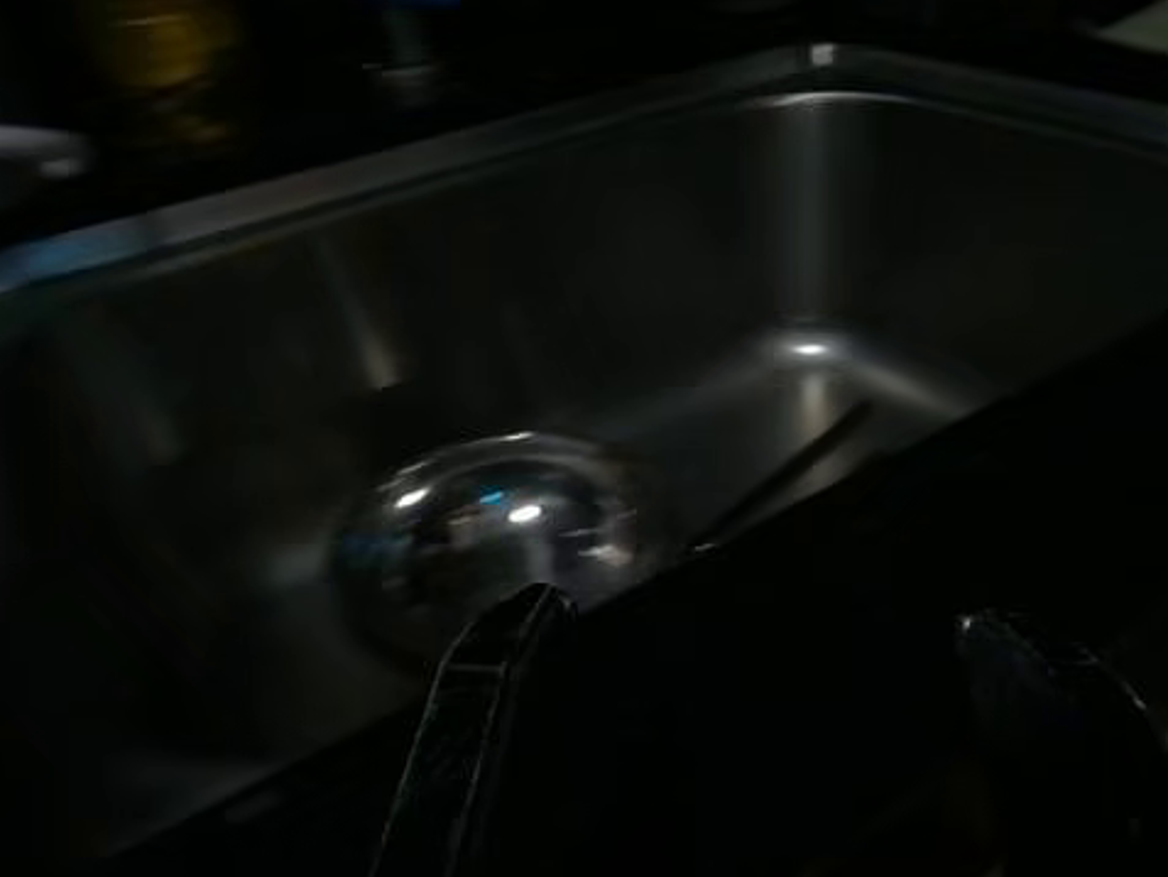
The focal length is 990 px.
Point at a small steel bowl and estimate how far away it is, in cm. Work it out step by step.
Position in the image: (490, 520)
Opposite edges: (339, 592), (630, 483)
Size in pixels = sqrt((630 - 339)^2 + (592 - 483)^2) = 311 px
Real size ≈ 15.7 cm
Distance = focal length * real size / size in pixels = 990 * 15.7 / 311 = 50.0 cm
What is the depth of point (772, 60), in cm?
62.9
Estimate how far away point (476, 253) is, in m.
0.547
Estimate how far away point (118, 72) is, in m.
0.497
